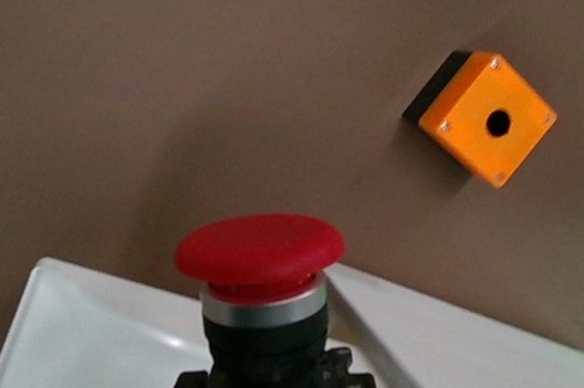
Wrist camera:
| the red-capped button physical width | 3.7 cm. |
